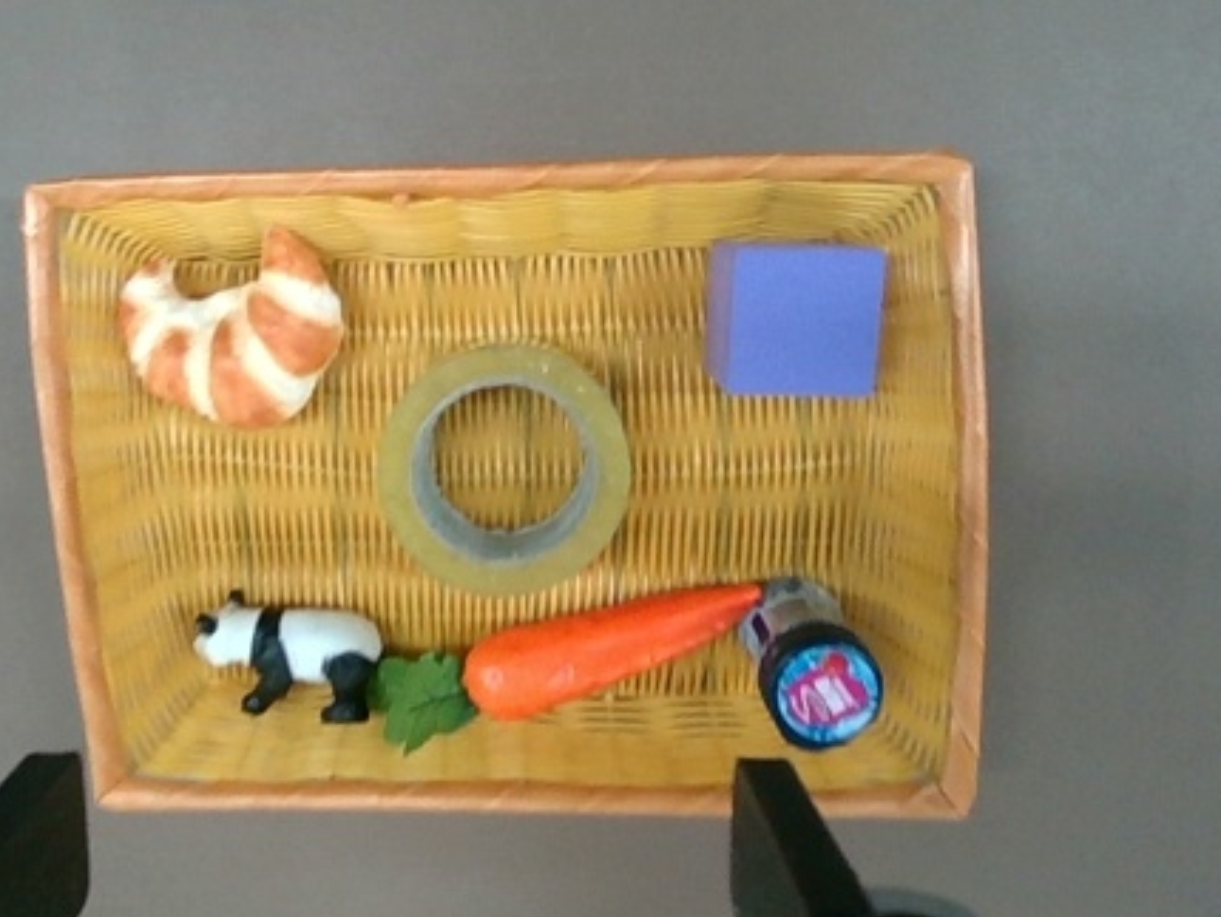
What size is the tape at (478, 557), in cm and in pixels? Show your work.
Actual size ≈ 11.1 cm
Edge pixels: (379, 471), (631, 471)
Apparent size = 631 - 379 = 252 px
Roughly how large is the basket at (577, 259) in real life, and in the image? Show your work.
Actual size ≈ 40.2 cm
Edge pixels: (53, 499), (985, 484)
Apparent size = √((985 - 53)² + (499 - 484)²) = 932 px
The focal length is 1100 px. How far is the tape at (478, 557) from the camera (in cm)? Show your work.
Depth = focal length · actual size / apparent size = 1100 · 11.1 / 252 = 48.5 cm
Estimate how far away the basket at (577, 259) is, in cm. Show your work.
Depth = focal length · actual size / apparent size = 1100 · 40.2 / 932 = 47.4 cm
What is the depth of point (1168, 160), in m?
0.50
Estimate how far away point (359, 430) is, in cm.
53.7
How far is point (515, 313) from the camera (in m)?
0.52
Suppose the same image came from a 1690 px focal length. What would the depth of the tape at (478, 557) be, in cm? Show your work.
Depth = focal length · actual size / apparent size = 1690 · 11.1 / 252 = 74.4 cm
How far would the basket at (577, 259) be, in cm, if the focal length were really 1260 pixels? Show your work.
Depth = focal length · actual size / apparent size = 1260 · 40.2 / 932 = 54.3 cm
